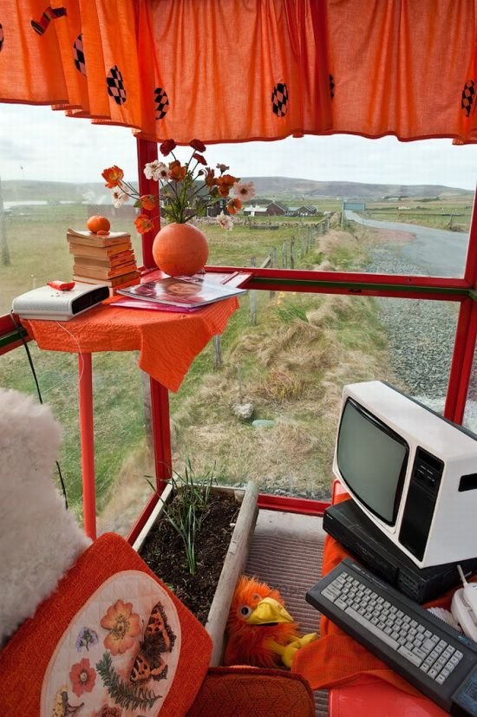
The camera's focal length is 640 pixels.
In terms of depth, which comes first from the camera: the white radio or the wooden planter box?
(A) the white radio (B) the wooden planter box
(A) the white radio
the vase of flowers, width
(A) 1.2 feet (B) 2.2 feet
(A) 1.2 feet
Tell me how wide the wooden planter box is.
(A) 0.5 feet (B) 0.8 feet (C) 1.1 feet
(C) 1.1 feet
